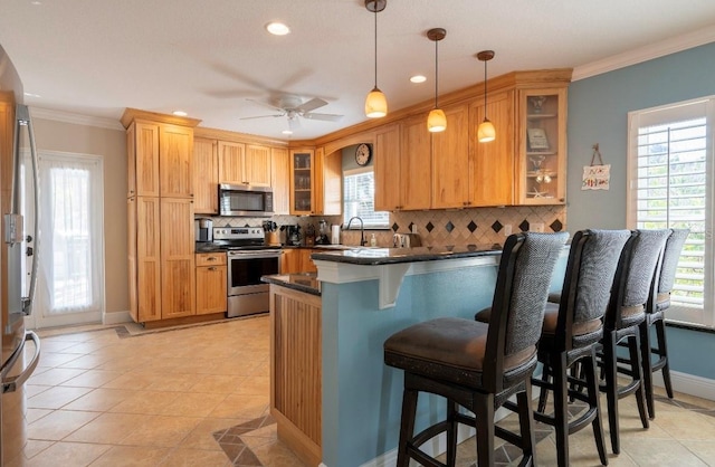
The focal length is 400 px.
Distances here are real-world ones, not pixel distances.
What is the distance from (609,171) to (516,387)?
2527 millimetres

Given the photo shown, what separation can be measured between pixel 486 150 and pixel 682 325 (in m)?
2.06

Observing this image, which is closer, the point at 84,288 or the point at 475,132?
the point at 475,132

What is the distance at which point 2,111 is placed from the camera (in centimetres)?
126

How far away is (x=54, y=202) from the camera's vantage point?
187 inches

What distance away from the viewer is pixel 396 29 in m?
2.74

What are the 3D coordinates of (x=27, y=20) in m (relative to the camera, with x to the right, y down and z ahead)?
(-2.12, -1.37, 2.59)

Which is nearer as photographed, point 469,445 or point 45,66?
point 469,445

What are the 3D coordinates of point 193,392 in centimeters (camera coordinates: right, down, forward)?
(-120, 117, 296)

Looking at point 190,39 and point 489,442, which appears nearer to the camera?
point 489,442

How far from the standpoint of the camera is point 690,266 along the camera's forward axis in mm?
2883

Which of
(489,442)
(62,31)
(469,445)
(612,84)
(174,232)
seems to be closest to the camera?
(489,442)

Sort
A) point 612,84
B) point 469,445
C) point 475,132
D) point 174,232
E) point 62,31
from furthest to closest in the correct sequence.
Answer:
point 174,232, point 475,132, point 612,84, point 62,31, point 469,445

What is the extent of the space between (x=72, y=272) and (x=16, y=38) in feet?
9.73

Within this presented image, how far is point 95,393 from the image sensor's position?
2.94m

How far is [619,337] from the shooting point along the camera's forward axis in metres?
2.24

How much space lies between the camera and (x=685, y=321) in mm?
2926

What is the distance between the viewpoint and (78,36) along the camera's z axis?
2.81 m

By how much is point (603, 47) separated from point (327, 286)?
9.51ft

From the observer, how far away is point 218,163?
5.57 meters

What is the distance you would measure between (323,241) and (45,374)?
3857 mm

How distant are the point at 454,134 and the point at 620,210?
5.45 ft

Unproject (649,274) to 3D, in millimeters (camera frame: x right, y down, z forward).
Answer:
(1680, 234, 2316)
